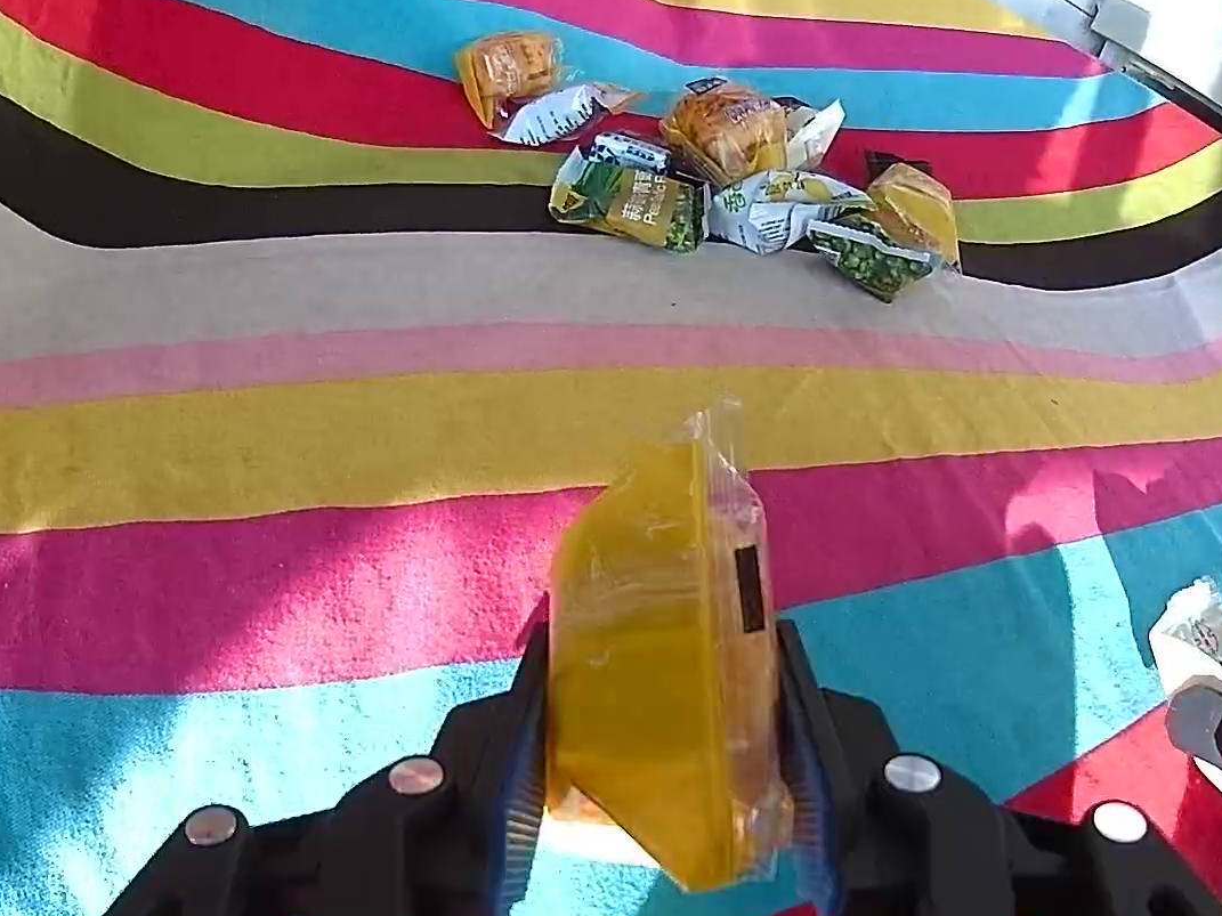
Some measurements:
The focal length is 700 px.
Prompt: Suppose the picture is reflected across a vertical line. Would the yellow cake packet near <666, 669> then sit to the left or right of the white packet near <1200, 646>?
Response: right

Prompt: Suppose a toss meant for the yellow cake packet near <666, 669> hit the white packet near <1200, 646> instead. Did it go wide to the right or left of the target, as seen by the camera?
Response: right

